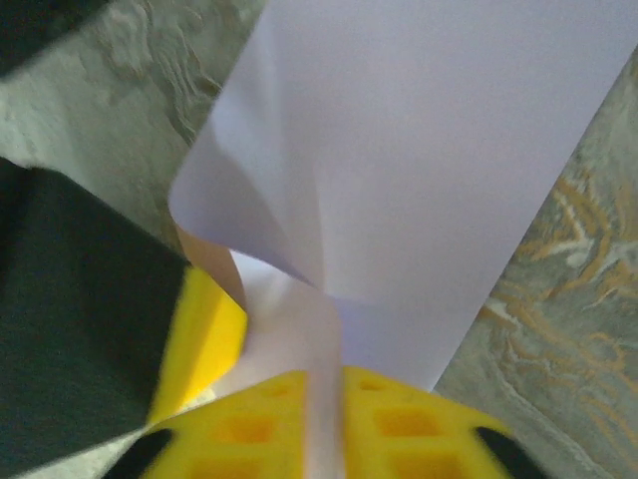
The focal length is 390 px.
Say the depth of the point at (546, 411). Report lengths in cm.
Maybe 9.5 cm.

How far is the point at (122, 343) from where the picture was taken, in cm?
Somewhere near 7.8 cm.

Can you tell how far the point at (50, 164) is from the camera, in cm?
The camera is 15.1 cm from the point at (50, 164).

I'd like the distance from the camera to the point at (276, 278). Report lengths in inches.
Somewhere near 4.7 in.

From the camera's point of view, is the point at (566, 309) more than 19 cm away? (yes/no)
no

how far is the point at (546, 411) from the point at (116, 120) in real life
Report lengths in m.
They're about 0.163 m apart.

